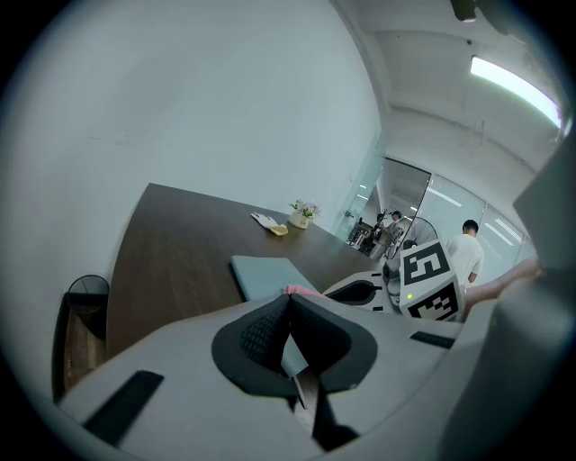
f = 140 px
The camera is separated from the point at column 202, row 288 by 17.8 centimeters.
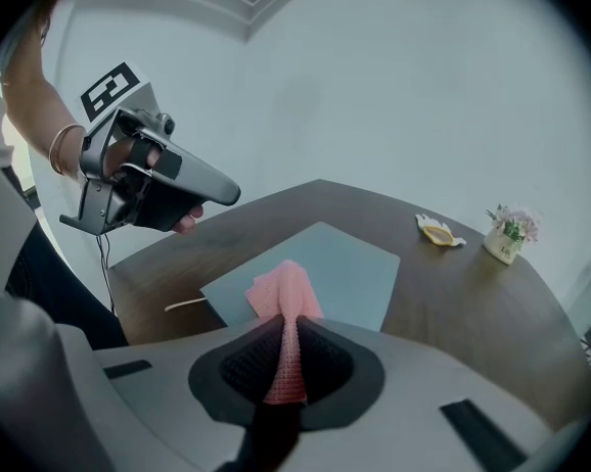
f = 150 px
The camera is separated from the pink cloth @ column 283, row 287 by 12.3 centimeters.
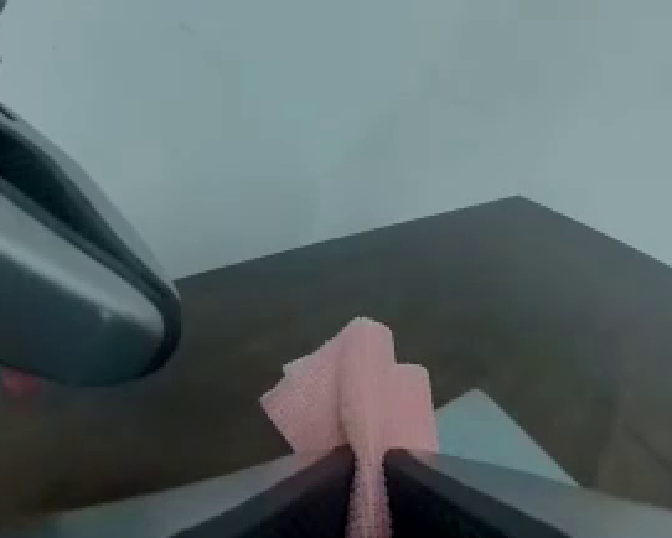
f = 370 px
The camera is separated from the cloth @ column 355, row 388 by 12.3 centimeters.
